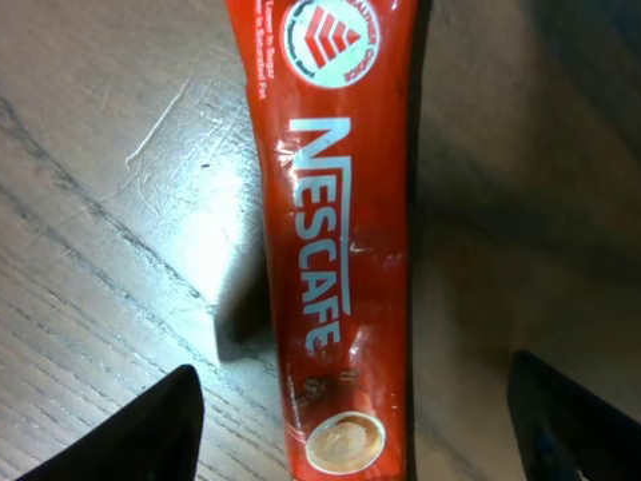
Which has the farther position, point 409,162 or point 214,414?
point 214,414

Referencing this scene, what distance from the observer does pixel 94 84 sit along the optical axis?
0.09 m

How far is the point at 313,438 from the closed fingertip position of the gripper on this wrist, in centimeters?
1.1

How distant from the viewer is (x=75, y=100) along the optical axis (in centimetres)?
9.0

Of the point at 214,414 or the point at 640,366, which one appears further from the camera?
the point at 214,414

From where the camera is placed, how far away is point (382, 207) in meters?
0.07

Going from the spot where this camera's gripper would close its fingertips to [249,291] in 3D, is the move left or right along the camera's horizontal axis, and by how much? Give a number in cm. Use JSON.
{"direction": "left", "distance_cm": 2.1}

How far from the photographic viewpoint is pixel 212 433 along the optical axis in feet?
0.38

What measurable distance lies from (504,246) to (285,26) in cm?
5.9

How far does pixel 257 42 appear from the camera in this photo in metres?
0.07

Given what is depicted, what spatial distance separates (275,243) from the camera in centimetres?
7.7

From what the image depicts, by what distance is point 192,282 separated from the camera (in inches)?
3.95

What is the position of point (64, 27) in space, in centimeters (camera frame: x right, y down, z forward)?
(-4.9, -4.1, 8.5)

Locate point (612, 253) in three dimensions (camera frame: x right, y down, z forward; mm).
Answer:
(59, 3, 84)

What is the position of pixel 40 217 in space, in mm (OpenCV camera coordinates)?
(-63, -5, 100)

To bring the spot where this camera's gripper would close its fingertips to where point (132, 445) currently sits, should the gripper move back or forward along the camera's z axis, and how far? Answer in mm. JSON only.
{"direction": "back", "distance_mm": 25}

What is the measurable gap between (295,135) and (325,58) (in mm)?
13

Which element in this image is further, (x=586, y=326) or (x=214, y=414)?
(x=214, y=414)

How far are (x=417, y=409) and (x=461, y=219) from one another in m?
0.05

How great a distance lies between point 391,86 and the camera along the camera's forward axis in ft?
0.23

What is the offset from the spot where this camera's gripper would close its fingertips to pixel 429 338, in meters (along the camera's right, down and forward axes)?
(0.019, -0.012, 0.002)

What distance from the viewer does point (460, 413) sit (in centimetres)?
10.2

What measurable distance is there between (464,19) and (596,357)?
0.08m
